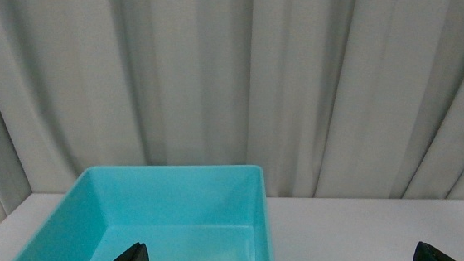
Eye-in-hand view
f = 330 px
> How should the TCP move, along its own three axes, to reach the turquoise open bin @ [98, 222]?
left: 21.7 cm, then down: 22.0 cm, then forward: 29.4 cm
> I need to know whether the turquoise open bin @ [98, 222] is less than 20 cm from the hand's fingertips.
no
